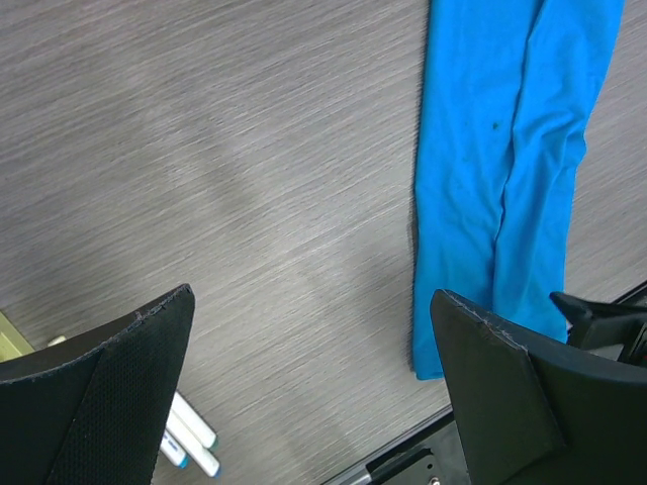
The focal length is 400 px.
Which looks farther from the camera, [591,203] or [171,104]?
[591,203]

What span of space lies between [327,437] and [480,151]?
310 millimetres

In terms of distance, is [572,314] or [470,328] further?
[572,314]

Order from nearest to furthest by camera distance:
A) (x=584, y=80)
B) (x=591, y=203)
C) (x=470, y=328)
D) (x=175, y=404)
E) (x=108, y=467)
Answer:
(x=108, y=467) → (x=470, y=328) → (x=175, y=404) → (x=584, y=80) → (x=591, y=203)

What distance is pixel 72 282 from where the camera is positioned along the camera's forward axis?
0.989 feet

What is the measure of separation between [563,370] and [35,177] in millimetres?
336

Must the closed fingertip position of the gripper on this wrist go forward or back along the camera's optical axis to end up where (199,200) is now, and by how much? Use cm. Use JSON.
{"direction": "forward", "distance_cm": 16.6}

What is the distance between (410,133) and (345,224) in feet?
0.327

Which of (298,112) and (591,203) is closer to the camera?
(298,112)

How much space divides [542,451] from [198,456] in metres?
0.337

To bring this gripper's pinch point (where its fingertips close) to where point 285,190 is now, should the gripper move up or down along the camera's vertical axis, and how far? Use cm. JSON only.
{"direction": "up", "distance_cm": 6.3}

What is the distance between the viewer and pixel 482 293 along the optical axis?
40.0 centimetres

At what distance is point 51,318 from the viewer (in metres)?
0.302

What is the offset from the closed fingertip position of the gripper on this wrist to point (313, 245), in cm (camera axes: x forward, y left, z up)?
(19.8, 0.6, 1.8)

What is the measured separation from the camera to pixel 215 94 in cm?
30.4

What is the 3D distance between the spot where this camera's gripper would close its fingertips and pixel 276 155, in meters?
0.201

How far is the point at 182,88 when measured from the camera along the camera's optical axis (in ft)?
0.974

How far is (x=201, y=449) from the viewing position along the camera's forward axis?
34.4 cm

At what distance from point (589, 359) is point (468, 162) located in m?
0.307

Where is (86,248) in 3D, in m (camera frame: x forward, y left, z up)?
(0.300, 0.181, -0.003)

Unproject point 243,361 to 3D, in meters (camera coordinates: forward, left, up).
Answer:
(0.350, 0.072, -0.103)

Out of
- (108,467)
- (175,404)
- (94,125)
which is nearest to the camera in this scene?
(108,467)

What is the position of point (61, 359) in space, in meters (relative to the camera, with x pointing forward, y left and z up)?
(0.081, 0.054, -0.024)

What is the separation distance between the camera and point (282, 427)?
37.3cm

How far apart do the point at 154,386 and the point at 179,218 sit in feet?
0.724

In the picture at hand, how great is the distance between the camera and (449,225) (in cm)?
37.0

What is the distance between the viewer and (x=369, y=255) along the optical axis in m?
0.363
